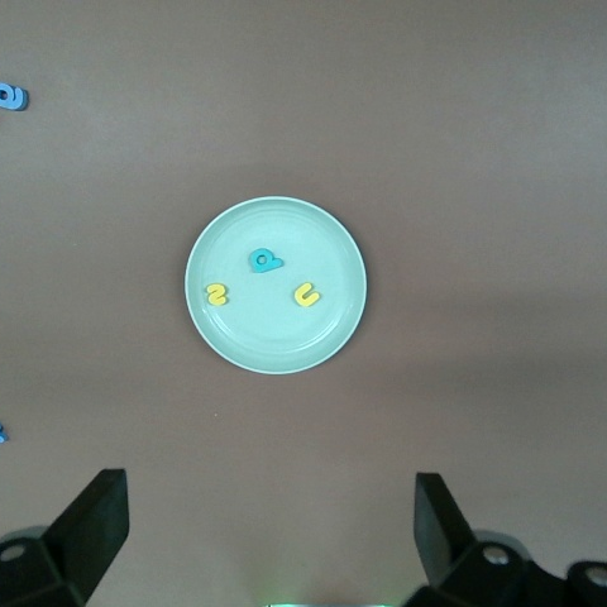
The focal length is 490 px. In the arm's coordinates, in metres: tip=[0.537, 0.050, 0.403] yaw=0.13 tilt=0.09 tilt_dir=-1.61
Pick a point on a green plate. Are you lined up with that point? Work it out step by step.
Green plate: at (275, 343)
Where the gripper would land: (300, 286)
Gap right in the picture ≈ -0.030 m
Gap up in the picture ≈ -0.068 m
Picture right, in the arm's axes = (cos(yaw), sin(yaw)) = (cos(0.13), sin(0.13)) = (0.992, 0.130)
Picture up, in the arm's axes = (-sin(yaw), cos(yaw)) = (-0.130, 0.992)
Move = gap right × picture right + gap up × picture up = -0.030 × (0.992, 0.130) + (-0.068) × (-0.130, 0.992) = (-0.021, -0.071) m
Goal = tip + move = (0.537, 0.050) + (-0.021, -0.071) = (0.516, -0.021) m
Distance to move = √((-0.021)² + (-0.071)²) = 0.074 m
Lined up (within 0.02 m)? 0.074 ≥ 0.02, so no
